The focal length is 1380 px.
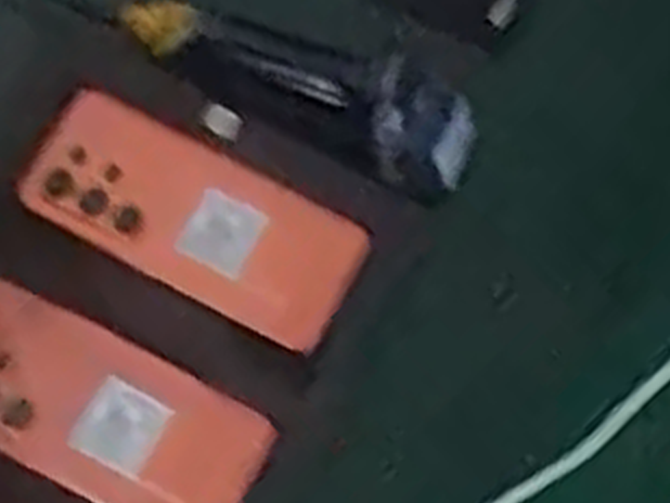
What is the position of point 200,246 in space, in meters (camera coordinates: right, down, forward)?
(-0.068, -0.003, 0.693)

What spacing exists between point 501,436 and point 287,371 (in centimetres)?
10.8

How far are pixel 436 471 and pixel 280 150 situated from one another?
0.600ft

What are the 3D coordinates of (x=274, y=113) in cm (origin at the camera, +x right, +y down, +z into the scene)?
(-3.2, -7.0, 71.2)

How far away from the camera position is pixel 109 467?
64.4cm

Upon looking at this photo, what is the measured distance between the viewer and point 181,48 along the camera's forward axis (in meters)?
0.720

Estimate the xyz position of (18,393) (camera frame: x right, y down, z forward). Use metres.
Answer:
(-0.152, 0.068, 0.648)

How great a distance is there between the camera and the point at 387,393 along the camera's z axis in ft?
2.207

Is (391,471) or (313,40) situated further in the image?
(313,40)

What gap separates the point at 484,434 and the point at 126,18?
0.937ft

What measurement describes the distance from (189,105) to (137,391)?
0.504 feet

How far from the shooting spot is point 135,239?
0.687 meters

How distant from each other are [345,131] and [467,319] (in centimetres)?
11.5

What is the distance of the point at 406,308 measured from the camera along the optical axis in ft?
2.263

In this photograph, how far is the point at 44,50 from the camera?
72.7 cm

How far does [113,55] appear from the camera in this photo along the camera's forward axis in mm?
723

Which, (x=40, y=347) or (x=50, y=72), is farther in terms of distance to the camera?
(x=50, y=72)

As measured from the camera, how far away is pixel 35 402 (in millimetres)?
649

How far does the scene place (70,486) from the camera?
2.089ft

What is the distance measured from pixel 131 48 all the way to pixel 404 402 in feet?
0.769
